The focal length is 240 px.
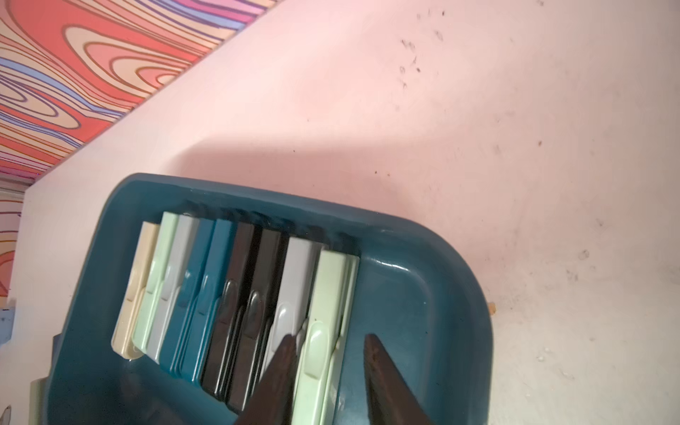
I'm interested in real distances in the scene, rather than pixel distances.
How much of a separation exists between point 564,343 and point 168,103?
0.505m

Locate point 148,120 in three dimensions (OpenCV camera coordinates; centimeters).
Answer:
(-28.9, -13.7, 37.8)

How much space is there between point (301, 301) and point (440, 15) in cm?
26.8

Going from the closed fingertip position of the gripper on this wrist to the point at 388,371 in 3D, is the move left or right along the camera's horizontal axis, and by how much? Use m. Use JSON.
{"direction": "right", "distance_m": 0.017}

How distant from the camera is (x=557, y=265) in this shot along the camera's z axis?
0.154m

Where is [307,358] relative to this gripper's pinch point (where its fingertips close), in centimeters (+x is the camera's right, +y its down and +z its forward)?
(-1.7, 4.8, 7.8)

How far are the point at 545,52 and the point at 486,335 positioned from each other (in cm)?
20.4

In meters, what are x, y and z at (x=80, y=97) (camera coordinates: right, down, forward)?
(-0.419, -0.181, 0.399)

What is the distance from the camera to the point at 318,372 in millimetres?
168

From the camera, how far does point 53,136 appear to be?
459 millimetres

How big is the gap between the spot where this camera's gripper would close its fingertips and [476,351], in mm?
68

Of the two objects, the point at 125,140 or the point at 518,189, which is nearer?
the point at 518,189

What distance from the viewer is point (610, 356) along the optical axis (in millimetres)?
138

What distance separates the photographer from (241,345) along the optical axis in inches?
7.61

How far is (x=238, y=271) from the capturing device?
0.207m

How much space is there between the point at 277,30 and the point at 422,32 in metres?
0.183

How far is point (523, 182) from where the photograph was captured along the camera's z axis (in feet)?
0.555

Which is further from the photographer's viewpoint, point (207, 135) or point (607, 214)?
point (207, 135)

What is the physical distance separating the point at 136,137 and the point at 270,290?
36.6 centimetres

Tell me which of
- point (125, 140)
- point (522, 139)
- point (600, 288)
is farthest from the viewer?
point (125, 140)

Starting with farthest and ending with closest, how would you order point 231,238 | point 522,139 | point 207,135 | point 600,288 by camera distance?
point 207,135 → point 231,238 → point 522,139 → point 600,288

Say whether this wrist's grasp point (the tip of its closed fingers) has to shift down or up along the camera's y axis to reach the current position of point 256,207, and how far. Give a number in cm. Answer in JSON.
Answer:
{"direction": "up", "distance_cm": 5.4}

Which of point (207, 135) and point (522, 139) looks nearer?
point (522, 139)

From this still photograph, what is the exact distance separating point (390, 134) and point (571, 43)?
0.459 feet

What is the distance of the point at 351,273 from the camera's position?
0.188 metres

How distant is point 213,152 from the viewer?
11.90 inches

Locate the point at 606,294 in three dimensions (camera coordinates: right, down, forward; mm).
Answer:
(167, 46, 143)
